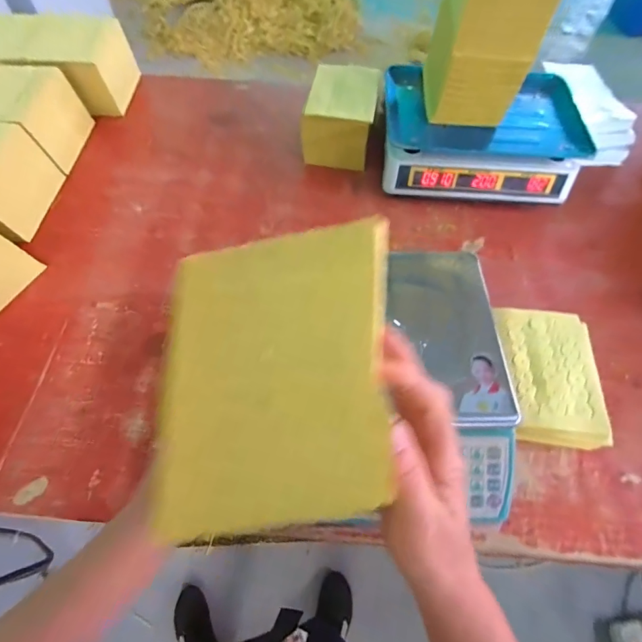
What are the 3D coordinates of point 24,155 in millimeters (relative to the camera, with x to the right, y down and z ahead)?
(-492, -274, 639)

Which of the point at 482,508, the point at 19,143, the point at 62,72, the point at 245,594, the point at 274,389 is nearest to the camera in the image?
the point at 274,389

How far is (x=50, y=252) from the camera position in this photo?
628 millimetres

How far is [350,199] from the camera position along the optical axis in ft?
2.320

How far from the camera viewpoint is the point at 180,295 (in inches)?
9.22

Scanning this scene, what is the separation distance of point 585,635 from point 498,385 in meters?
1.253

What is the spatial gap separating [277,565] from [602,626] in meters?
0.939

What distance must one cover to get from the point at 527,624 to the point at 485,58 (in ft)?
5.366

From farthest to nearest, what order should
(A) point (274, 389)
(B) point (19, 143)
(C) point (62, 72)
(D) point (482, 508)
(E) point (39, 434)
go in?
1. (C) point (62, 72)
2. (B) point (19, 143)
3. (E) point (39, 434)
4. (D) point (482, 508)
5. (A) point (274, 389)

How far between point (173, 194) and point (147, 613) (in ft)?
3.590

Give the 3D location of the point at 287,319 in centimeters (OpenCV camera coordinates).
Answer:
(-1.9, -0.1, 22.1)

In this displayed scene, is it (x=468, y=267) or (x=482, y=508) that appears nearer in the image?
(x=482, y=508)

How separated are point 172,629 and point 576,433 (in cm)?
116.6

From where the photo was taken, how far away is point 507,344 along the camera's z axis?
484mm

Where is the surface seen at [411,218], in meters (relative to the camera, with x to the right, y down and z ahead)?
(0.157, -0.177, 0.669)

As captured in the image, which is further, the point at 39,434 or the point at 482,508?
the point at 39,434

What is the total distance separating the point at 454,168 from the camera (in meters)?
0.639

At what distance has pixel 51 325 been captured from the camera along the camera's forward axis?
0.567 meters

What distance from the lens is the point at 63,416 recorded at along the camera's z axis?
501mm

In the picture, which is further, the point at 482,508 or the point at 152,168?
the point at 152,168

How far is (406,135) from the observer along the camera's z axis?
0.629 m

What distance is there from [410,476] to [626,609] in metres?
1.412

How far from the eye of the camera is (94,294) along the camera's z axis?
60.6 cm
